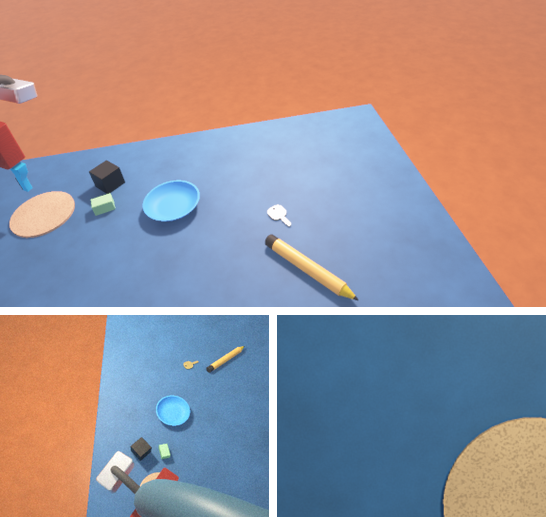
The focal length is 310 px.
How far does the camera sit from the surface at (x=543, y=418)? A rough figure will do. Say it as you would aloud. One hundred fifty-five millimetres
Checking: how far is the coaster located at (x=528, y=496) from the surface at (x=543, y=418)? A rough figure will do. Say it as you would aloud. Forty-four millimetres
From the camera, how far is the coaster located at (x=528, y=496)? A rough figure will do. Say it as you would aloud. One hundred sixty-one millimetres
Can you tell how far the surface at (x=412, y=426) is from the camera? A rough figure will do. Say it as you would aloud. One hundred sixty-eight millimetres
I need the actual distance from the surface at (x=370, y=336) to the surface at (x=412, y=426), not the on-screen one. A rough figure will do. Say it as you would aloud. Fifty-one millimetres
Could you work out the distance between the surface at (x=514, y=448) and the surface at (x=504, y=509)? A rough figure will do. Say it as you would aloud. Thirty-five millimetres
